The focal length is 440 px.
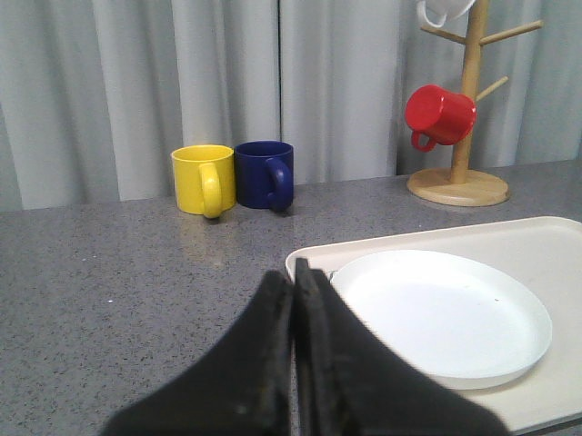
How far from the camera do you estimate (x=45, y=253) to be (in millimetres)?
533

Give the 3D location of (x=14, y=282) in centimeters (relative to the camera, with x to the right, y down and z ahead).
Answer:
(-29.3, 8.9, 47.4)

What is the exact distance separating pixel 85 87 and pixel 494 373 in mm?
629

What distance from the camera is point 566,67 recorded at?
0.800m

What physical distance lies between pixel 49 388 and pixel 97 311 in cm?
9.5

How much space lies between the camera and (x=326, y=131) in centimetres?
74.1

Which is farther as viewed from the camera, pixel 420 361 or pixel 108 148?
pixel 108 148

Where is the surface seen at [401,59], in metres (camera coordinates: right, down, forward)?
(0.172, -0.217, 0.702)

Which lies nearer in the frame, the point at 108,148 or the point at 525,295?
the point at 525,295

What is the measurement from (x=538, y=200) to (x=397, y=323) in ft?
1.287

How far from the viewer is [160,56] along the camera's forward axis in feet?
2.160

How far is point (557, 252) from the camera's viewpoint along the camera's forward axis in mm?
511

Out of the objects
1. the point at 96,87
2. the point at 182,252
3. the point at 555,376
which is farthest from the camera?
the point at 96,87

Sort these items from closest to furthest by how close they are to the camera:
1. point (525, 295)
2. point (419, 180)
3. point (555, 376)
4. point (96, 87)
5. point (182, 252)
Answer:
point (555, 376), point (525, 295), point (182, 252), point (96, 87), point (419, 180)

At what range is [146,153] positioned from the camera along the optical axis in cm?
67.9

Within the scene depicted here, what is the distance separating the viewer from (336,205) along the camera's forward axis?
656 mm

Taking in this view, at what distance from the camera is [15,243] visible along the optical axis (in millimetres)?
557

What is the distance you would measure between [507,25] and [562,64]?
0.151 meters

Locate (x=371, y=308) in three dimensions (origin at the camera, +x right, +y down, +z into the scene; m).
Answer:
(0.074, 0.103, 0.417)

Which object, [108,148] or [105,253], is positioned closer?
[105,253]

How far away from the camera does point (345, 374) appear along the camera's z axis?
6.9 cm

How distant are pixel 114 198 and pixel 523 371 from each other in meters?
0.600

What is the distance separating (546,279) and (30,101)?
0.675 m
